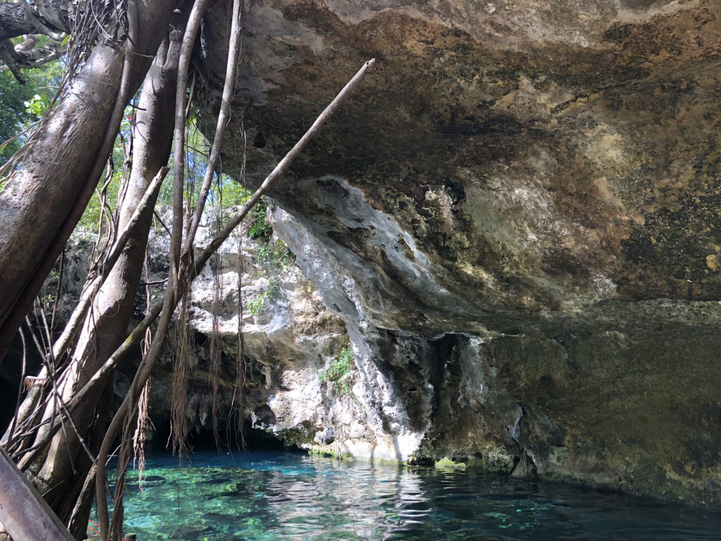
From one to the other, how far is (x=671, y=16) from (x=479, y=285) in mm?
2526

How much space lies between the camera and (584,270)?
148 inches

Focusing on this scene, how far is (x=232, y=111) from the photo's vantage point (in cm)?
334

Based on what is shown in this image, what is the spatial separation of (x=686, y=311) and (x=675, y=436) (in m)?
1.68

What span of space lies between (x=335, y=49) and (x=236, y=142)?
0.95 metres

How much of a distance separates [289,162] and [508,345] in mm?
4652

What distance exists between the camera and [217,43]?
2865 millimetres

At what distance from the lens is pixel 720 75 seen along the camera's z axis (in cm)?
262

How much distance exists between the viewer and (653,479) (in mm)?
4961

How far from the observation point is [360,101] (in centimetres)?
330

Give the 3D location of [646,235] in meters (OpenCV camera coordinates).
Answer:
(1.95, -0.24, 3.34)

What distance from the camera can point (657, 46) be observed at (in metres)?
2.53

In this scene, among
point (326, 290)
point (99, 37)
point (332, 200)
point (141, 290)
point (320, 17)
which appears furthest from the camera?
point (141, 290)

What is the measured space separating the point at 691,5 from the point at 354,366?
7667mm

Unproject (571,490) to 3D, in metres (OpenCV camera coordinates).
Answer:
(2.33, 2.42, 5.41)

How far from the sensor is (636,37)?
2.50 metres

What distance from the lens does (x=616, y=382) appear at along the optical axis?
5094mm

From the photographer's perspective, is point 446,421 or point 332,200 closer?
point 332,200

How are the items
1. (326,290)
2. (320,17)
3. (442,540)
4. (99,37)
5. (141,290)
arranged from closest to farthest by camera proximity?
1. (99,37)
2. (320,17)
3. (442,540)
4. (326,290)
5. (141,290)

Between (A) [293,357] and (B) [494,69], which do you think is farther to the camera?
(A) [293,357]

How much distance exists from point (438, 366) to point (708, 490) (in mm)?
3417

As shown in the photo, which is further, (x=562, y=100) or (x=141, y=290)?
(x=141, y=290)

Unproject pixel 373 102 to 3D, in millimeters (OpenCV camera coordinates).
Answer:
(89, -1125, 3291)
